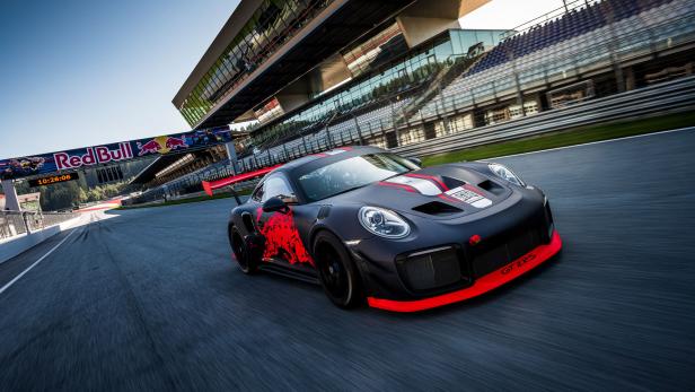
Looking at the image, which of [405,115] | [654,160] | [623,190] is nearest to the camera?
[623,190]

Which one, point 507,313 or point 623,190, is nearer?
point 507,313

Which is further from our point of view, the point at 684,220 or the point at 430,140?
the point at 430,140

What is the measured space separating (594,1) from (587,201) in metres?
18.6

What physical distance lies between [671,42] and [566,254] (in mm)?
10887

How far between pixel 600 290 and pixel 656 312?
0.37 m

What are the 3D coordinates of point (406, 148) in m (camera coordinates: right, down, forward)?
(2.19, -1.75, 16.06)

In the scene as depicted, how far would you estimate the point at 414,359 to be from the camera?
217cm

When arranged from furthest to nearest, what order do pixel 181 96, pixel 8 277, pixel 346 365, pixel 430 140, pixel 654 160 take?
pixel 181 96 → pixel 430 140 → pixel 8 277 → pixel 654 160 → pixel 346 365

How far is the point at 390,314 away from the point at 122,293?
410 cm

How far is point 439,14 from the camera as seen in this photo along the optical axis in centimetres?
2638

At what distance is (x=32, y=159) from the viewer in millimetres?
34031

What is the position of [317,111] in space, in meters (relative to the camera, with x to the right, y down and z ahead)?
(-2.71, -7.68, 39.47)

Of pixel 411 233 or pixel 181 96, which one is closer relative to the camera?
pixel 411 233

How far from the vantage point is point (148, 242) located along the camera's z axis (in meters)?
11.2

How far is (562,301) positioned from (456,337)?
2.09 ft

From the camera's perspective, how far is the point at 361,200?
3.04 meters

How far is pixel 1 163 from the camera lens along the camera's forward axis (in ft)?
107

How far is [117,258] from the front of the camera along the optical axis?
930cm

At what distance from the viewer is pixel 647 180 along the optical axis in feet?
15.5

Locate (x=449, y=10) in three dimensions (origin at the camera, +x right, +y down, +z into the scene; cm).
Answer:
(620, -1124, 2641)

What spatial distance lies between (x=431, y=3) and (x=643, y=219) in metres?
25.1

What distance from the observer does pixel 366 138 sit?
20.7 metres
